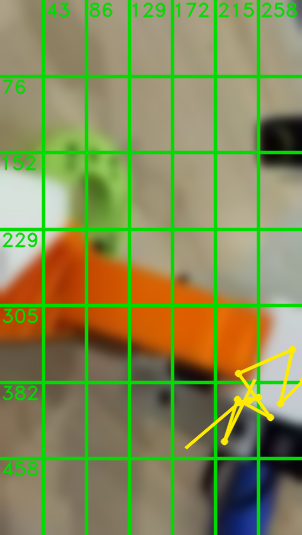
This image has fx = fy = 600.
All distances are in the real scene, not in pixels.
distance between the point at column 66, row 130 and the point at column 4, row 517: 24.3 centimetres
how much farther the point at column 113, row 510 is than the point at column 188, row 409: 20.2 centimetres
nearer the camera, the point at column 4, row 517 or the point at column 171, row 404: The point at column 171, row 404
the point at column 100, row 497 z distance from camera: 43.2 centimetres
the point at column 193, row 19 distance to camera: 50.7 centimetres
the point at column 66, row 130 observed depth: 37.7 centimetres
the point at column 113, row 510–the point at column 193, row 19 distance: 39.2 centimetres
